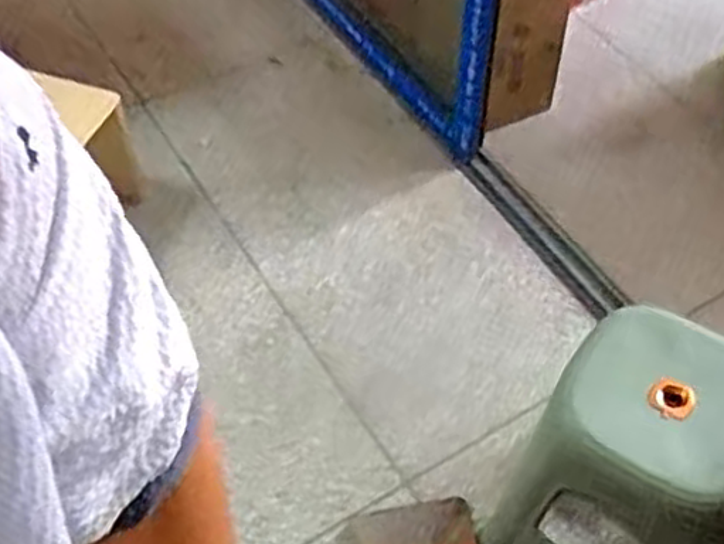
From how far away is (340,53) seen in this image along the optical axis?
7.231 ft

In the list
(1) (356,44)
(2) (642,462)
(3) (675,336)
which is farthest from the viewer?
(1) (356,44)

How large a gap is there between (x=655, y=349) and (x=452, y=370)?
0.476m

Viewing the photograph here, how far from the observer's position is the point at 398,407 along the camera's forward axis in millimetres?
1457

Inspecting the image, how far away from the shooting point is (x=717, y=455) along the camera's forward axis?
98.3 cm

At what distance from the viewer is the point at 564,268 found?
168.3 cm

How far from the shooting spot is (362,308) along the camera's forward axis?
1591 millimetres

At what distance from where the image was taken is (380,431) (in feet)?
4.685

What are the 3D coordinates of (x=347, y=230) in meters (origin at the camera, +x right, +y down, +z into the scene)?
(-0.024, -0.077, 1.727)

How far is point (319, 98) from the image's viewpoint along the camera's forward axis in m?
2.051

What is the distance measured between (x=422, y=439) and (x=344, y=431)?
4.73 inches

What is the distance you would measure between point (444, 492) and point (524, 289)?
1.373 ft

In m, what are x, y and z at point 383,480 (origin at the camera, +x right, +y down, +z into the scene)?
(0.033, 0.309, 1.378)

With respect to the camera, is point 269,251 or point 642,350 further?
point 269,251

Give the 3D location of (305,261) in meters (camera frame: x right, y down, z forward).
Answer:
(-0.100, -0.019, 1.693)

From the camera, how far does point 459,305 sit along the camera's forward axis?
159.1 centimetres

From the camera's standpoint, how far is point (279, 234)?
1.757 metres

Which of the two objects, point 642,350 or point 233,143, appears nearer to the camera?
point 642,350

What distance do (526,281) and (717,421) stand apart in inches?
24.76

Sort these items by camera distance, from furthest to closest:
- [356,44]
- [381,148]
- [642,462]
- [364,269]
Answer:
[356,44]
[381,148]
[364,269]
[642,462]

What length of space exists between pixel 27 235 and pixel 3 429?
5.6 cm

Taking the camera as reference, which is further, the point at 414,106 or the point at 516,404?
the point at 414,106

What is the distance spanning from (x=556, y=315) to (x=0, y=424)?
142.9 cm
